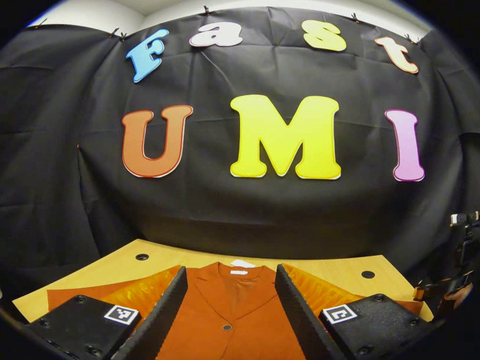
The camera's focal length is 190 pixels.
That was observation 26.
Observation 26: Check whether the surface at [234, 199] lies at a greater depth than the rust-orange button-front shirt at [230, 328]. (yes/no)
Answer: Yes
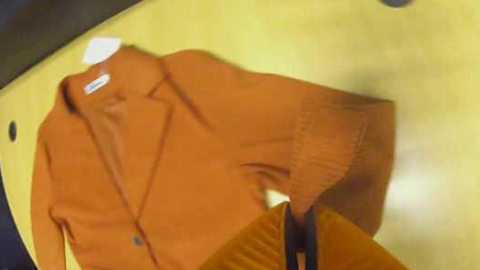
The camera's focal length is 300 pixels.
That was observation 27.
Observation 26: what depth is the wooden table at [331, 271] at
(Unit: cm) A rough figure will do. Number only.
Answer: 52
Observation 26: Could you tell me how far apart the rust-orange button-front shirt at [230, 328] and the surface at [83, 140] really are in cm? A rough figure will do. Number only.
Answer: 96
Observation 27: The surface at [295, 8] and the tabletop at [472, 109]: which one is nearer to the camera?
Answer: tabletop at [472, 109]
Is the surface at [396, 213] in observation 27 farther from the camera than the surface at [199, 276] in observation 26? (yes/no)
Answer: No
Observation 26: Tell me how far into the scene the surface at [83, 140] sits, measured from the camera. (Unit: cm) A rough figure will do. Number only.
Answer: 63
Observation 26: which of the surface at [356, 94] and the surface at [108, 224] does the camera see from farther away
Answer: surface at [108, 224]
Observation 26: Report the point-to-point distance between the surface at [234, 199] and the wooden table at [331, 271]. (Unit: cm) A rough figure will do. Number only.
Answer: 45
